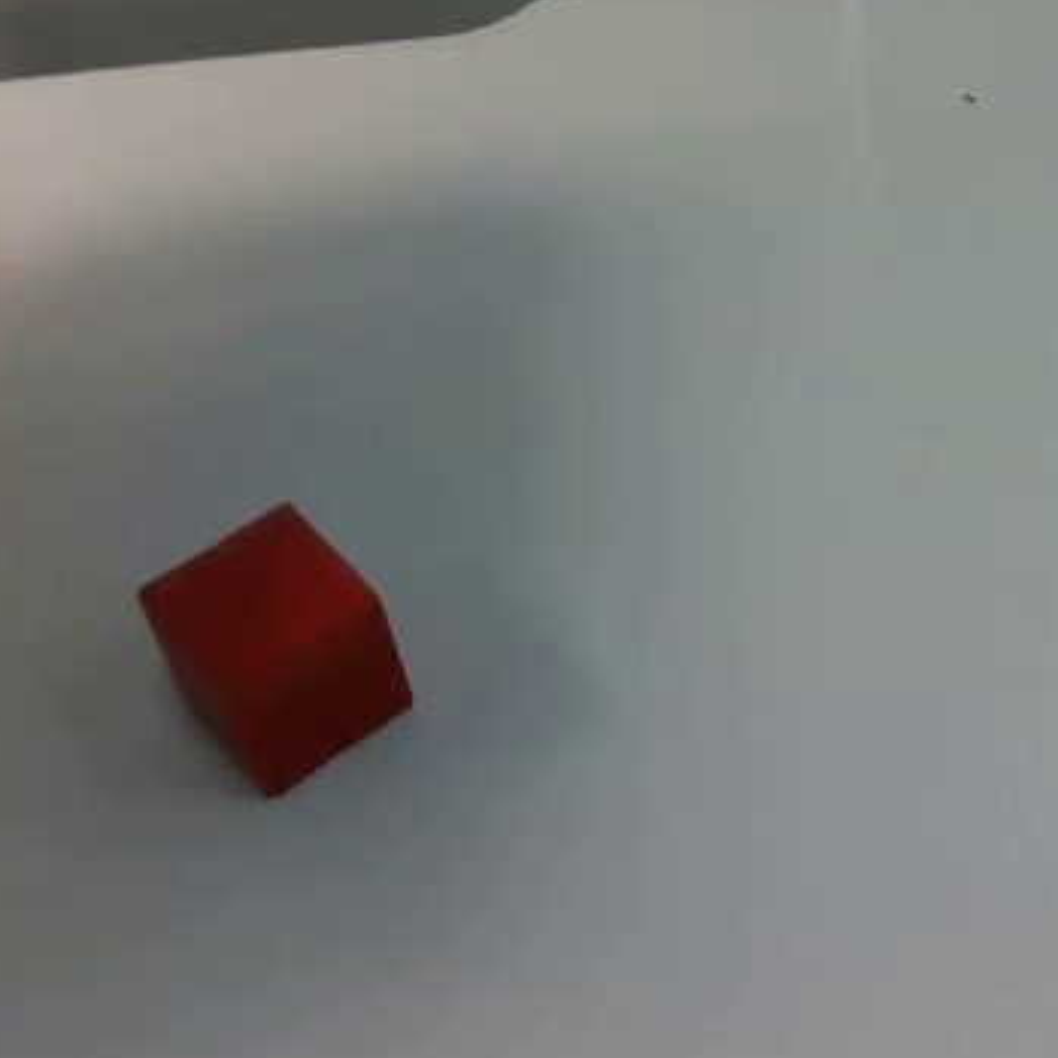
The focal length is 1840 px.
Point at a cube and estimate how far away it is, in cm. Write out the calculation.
Location: (277, 644)
Endpoints: (215, 546), (348, 745)
Size in the image = sqrt((348 - 215)^2 + (745 - 546)^2) = 239 px
Actual size: about 6.7 cm
Depth = focal length * actual size / size in the image = 1840 * 6.7 / 239 = 51.6 cm
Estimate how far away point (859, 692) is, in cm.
53.6
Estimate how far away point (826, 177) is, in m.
0.71
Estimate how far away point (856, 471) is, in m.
0.60
